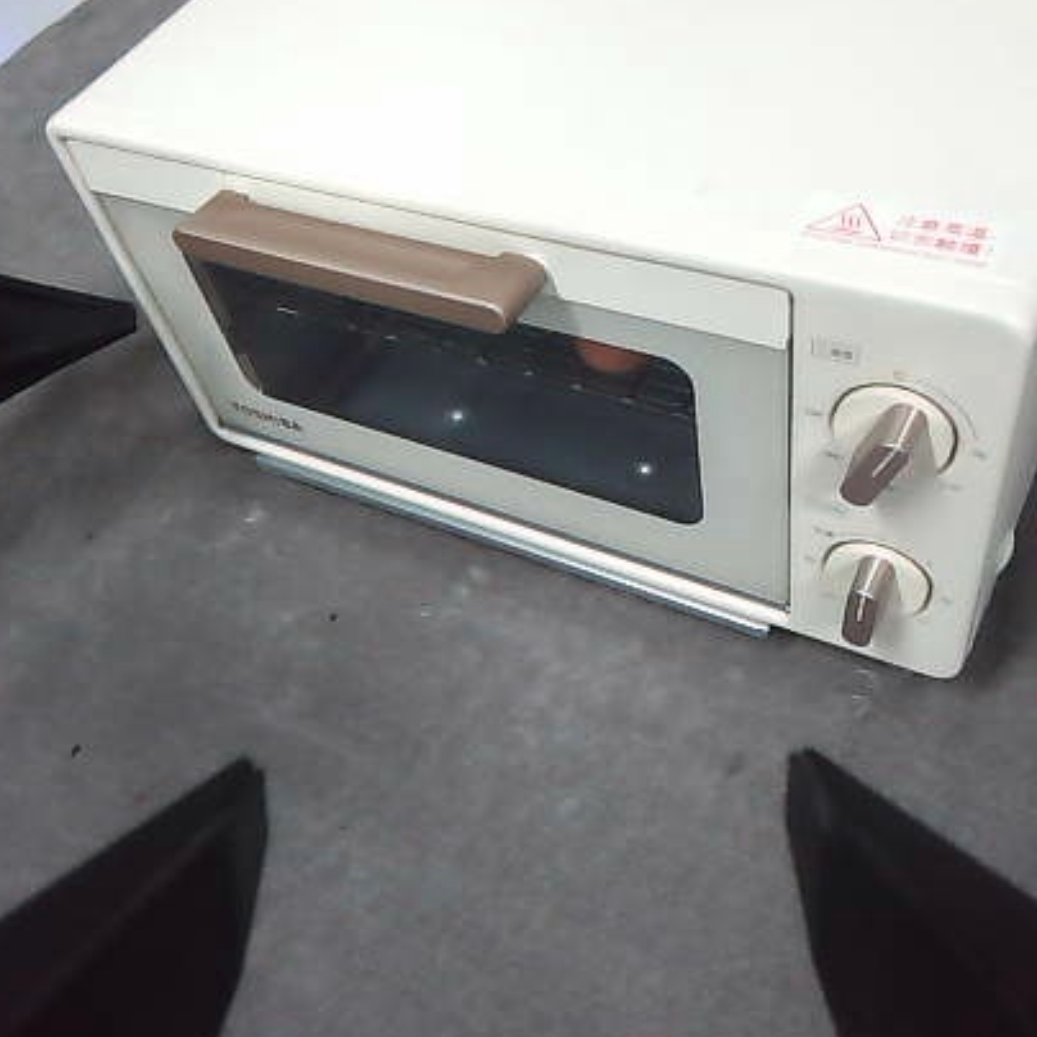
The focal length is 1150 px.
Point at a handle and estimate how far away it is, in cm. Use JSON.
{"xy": [432, 281], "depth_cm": 36.1}
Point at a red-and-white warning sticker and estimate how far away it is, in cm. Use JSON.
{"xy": [871, 224], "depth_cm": 32.5}
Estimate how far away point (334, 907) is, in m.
0.437
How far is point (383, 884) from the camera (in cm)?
44.0
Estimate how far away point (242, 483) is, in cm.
58.9
